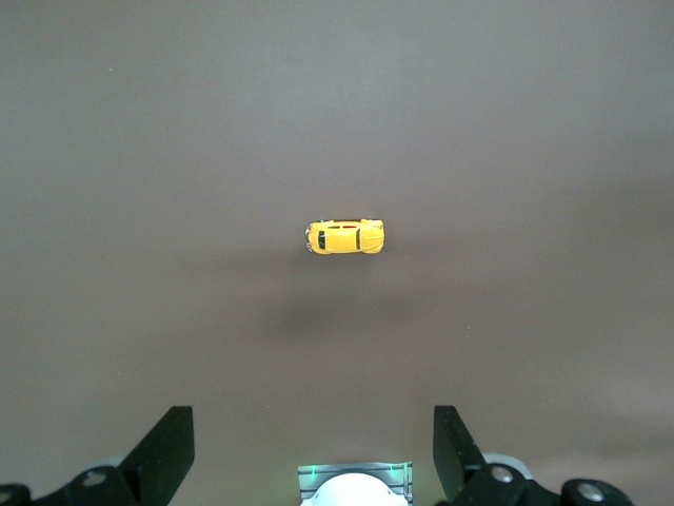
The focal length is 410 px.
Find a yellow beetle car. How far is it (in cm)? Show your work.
Position in the image: (329, 236)
Endpoints: (305, 236), (383, 236)
Apparent size = 383 − 305 = 78 px
True size ≈ 10.8 cm
Depth = focal length × true size / apparent size = 410 × 10.8 / 78 = 56.8 cm
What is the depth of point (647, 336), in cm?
63.4
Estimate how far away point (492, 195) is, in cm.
57.6
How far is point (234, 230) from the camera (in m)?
0.585
